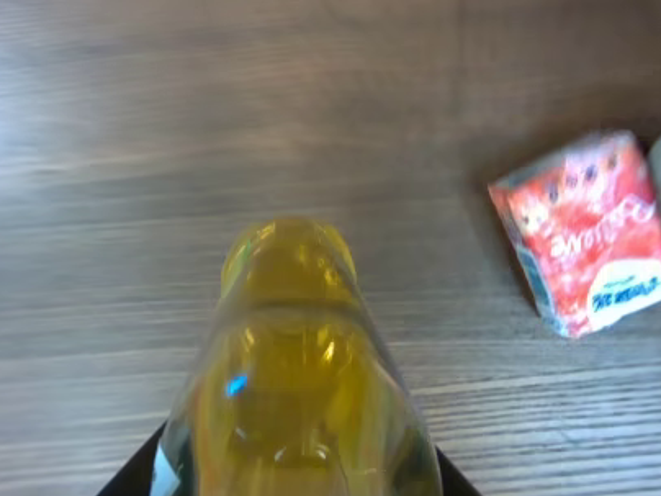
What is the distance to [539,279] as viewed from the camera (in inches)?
9.21

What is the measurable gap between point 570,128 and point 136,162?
192mm

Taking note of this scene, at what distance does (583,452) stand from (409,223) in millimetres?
155

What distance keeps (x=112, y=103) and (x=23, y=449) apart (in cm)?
18.4

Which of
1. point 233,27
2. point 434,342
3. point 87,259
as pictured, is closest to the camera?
point 233,27

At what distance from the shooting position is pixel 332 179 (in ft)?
0.783

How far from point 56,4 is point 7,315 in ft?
0.474

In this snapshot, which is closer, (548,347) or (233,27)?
(233,27)

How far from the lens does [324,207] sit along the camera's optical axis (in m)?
0.241

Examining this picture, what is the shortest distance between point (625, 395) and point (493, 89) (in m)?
0.167

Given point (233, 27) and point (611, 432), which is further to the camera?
point (611, 432)

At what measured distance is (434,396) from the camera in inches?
10.59

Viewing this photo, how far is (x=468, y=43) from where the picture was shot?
0.228m

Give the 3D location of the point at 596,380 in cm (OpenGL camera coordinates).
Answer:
(13.2, -6.6, -27.1)

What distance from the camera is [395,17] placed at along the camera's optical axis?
0.224 metres

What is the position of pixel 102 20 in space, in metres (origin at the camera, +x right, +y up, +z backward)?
(-0.096, 0.096, -0.217)

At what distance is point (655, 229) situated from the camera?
225mm

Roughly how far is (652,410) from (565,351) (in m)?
0.058

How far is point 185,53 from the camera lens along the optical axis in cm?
22.2

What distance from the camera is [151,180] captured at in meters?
0.234

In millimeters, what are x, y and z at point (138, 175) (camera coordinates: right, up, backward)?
(-86, 32, -233)

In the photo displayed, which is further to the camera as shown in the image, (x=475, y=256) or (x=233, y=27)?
(x=475, y=256)

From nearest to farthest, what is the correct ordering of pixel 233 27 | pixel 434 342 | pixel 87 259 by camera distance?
pixel 233 27 → pixel 87 259 → pixel 434 342
